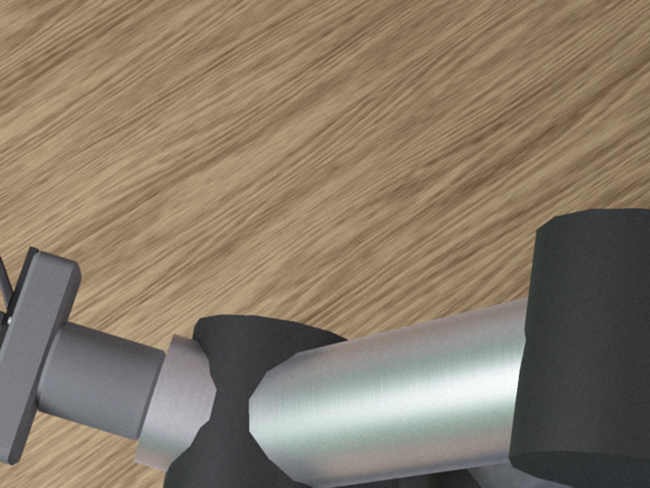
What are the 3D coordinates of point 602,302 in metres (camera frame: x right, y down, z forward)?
(0.128, 0.027, 0.650)

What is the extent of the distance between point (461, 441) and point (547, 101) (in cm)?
148.7

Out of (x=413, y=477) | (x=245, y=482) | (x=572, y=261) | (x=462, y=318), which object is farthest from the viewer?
(x=413, y=477)

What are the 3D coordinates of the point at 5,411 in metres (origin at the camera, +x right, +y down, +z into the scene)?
(-0.190, 0.099, 0.837)

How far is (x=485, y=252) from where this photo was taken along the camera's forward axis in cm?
207.8

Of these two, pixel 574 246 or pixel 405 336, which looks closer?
pixel 574 246

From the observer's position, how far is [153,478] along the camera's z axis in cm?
197.8

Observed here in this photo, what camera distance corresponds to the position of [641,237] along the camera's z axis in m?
0.65

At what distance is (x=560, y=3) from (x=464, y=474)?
1.40 meters

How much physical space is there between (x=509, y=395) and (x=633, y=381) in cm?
7.8

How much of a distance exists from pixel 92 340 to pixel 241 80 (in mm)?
1347

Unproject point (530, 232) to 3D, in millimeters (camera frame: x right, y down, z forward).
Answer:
(305, -18, 2088)

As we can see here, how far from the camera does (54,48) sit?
2182 millimetres

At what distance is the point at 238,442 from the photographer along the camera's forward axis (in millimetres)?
820

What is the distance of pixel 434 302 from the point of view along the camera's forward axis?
2.06 m

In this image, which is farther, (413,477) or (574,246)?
(413,477)

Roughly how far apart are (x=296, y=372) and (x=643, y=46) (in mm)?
1510

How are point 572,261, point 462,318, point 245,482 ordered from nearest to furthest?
point 572,261
point 462,318
point 245,482

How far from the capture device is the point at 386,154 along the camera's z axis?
212.6cm

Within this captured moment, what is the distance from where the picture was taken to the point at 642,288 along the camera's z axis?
64.5cm

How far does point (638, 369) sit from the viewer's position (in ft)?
2.08

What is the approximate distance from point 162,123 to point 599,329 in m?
1.56
